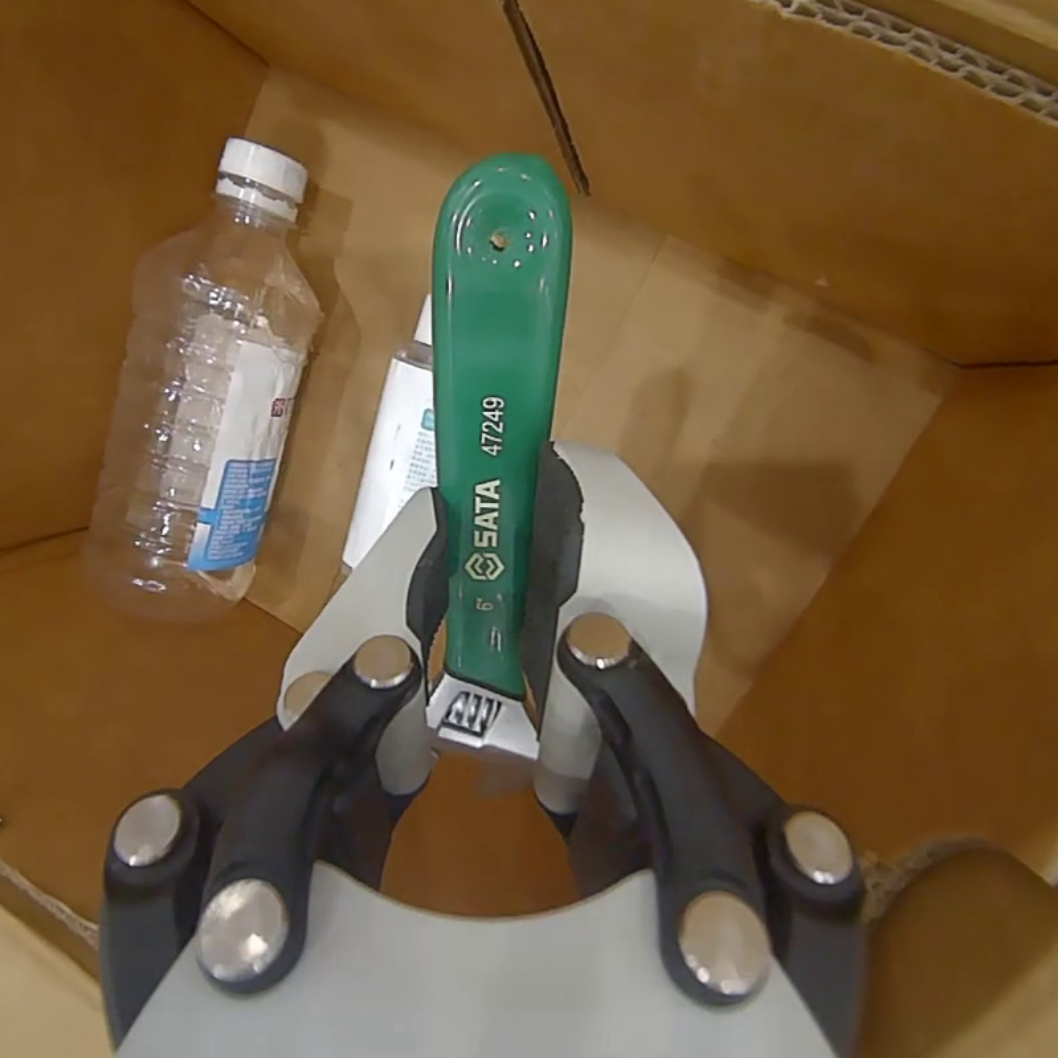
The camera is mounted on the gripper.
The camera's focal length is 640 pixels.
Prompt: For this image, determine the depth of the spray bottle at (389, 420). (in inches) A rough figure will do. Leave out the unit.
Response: 9

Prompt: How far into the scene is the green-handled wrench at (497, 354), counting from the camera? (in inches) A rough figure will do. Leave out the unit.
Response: 4

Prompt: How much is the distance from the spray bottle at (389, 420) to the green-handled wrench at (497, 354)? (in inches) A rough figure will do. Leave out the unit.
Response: 5

